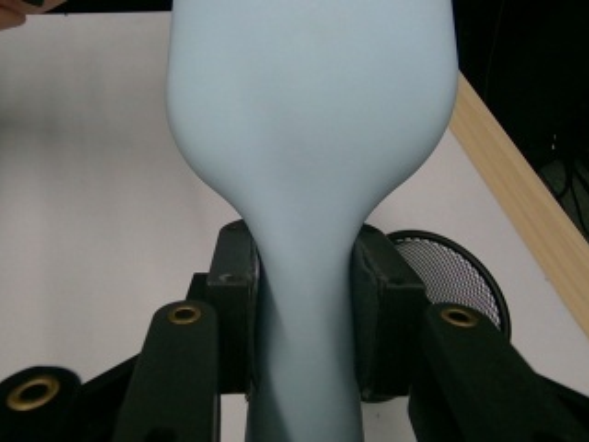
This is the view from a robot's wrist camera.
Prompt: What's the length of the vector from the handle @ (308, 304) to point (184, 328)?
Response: 28 mm

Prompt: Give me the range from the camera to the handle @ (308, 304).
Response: 83 mm

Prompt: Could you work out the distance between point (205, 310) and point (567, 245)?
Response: 461 mm

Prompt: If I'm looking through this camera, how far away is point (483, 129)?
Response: 489 mm

